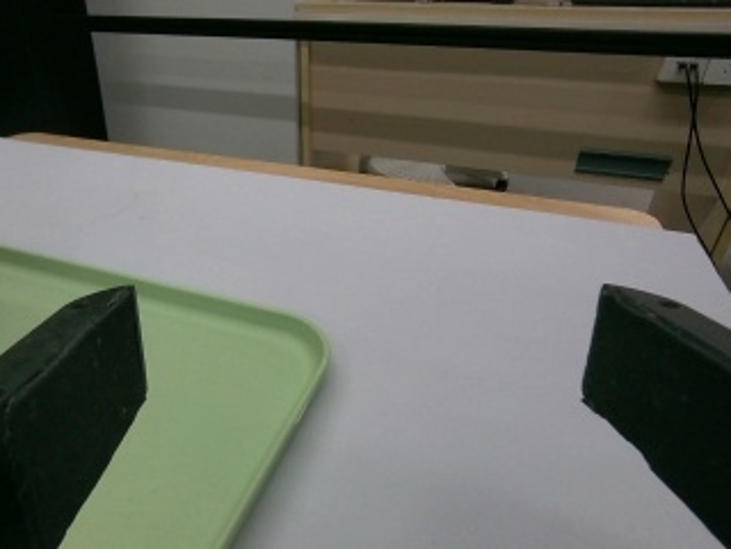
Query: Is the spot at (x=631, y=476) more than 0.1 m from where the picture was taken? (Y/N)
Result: Y
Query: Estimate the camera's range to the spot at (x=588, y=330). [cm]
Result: 27.9 cm
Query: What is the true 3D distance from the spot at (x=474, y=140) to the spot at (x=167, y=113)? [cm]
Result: 93.2 cm
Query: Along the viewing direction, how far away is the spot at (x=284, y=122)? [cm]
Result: 141.9 cm
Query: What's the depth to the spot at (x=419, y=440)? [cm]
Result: 20.4 cm
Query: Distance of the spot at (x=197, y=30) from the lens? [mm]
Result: 1099 mm
